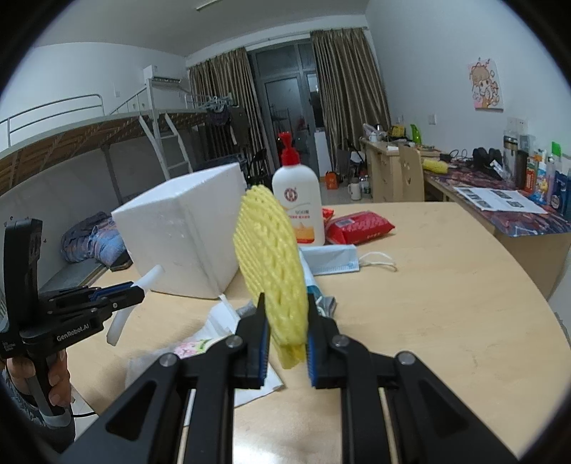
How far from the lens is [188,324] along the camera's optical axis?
0.26m

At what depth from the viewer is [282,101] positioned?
3241 millimetres

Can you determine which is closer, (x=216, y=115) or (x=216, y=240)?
(x=216, y=240)

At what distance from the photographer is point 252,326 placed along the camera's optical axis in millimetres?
90

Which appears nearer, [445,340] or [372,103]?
[445,340]

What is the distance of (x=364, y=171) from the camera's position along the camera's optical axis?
274.8 cm

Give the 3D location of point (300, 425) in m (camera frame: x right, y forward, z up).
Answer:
(0.012, 0.136, -0.154)

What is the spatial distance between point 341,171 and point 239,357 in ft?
10.87

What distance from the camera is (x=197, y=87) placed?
312.2 centimetres

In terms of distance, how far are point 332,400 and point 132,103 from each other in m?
3.56

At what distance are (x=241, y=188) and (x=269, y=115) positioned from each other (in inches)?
146.22

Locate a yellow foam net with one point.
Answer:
(269,257)

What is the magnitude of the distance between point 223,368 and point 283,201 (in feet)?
1.01

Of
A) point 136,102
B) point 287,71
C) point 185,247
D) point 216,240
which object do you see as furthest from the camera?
point 287,71

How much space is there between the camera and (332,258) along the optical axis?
30.6 centimetres

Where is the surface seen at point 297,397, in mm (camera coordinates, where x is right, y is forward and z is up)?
(10, 163, -139)

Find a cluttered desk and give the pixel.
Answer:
(500, 199)

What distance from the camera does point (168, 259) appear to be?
0.28 m

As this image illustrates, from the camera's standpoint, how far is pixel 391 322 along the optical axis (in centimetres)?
21.7
